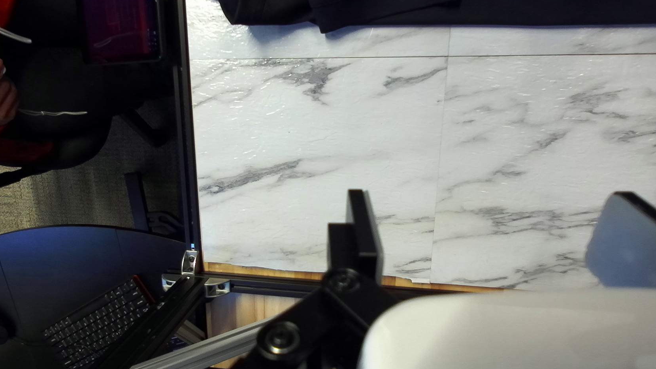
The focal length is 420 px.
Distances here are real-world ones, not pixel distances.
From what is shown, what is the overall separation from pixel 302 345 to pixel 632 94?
0.511m

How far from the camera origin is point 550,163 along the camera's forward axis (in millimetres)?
487

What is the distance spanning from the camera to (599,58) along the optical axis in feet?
1.501

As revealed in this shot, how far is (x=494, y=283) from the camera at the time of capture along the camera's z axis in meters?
0.525

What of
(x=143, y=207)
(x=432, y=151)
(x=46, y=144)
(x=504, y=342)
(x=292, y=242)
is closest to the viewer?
(x=504, y=342)

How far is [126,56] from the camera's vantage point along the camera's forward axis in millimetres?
546

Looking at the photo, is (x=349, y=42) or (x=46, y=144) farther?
(x=46, y=144)

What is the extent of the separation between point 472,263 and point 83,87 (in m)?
0.860

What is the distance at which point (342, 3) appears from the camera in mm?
454

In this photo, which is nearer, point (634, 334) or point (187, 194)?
point (634, 334)

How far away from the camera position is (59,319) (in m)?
0.862

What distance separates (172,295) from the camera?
510 millimetres

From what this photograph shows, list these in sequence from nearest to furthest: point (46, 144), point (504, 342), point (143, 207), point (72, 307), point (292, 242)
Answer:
point (504, 342)
point (292, 242)
point (72, 307)
point (46, 144)
point (143, 207)

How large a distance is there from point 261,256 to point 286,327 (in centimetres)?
47.2

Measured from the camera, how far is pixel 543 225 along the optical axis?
0.503m

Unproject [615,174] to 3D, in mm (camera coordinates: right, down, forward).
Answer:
(320, -11, 481)

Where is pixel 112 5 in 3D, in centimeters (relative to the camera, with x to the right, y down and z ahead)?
(-28.5, -23.6, 54.3)

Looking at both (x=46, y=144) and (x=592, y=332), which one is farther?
(x=46, y=144)

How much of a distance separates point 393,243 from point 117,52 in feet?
1.477

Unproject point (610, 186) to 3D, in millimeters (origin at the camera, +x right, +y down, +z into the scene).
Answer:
(317, 2, 484)

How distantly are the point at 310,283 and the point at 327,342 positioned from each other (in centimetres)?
46.6

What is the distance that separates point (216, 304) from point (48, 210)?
4.424 ft

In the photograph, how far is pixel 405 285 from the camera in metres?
0.542
